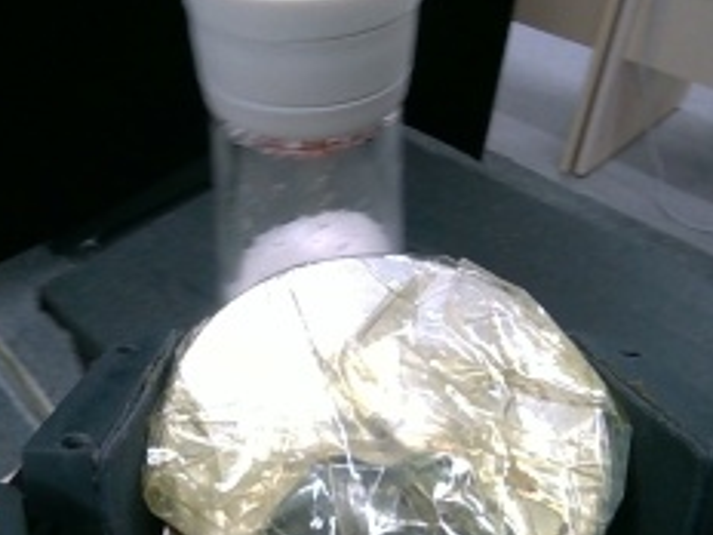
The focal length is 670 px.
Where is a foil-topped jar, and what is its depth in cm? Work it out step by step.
Position in the image: (388, 441)
Edges: (145, 475), (622, 475)
Size in pixels = 622 - 145 = 477 px
True size ≈ 5.5 cm
Depth = focal length * true size / size in pixels = 670 * 5.5 / 477 = 7.7 cm
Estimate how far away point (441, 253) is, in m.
0.29
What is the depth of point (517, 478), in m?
0.07
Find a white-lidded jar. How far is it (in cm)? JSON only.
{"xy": [302, 26], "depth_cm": 14.7}
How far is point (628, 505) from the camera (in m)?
0.08
